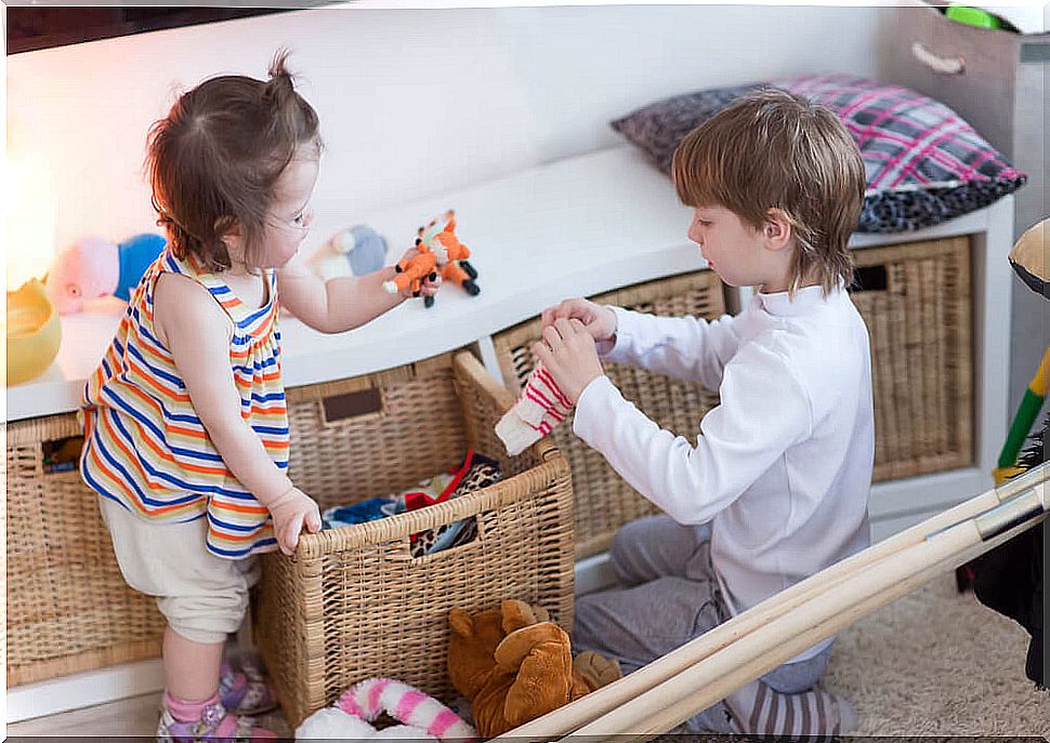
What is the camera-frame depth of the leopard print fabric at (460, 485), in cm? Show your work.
Opposite edges: (410, 538), (503, 475)
Physical span parallel to the image plane ~ 12.4 cm
Span in pixels = sqrt((503 - 410)**2 + (538 - 475)**2) = 112 px
Focal length ~ 1240 px
Depth = focal length * physical span / span in pixels = 1240 * 12.4 / 112 = 137.3 cm
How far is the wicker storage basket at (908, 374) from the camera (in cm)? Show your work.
Opposite edges: (913, 241), (937, 473)
Physical span parallel to the image plane ~ 33.7 cm
Span in pixels = sqrt((937 - 913)**2 + (473 - 241)**2) = 233 px
Depth = focal length * physical span / span in pixels = 1240 * 33.7 / 233 = 179.3 cm
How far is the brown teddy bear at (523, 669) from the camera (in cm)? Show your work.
Opposite edges: (477, 736), (618, 666)
Physical span parallel to the image plane ~ 17.0 cm
Span in pixels = sqrt((618 - 477)**2 + (736 - 666)**2) = 157 px
Depth = focal length * physical span / span in pixels = 1240 * 17.0 / 157 = 134.3 cm
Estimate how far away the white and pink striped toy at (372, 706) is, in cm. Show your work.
Opposite edges: (296, 728), (474, 729)
Physical span parallel to the image plane ~ 19.7 cm
Span in pixels = sqrt((474 - 296)**2 + (729 - 728)**2) = 178 px
Depth = focal length * physical span / span in pixels = 1240 * 19.7 / 178 = 137.2 cm
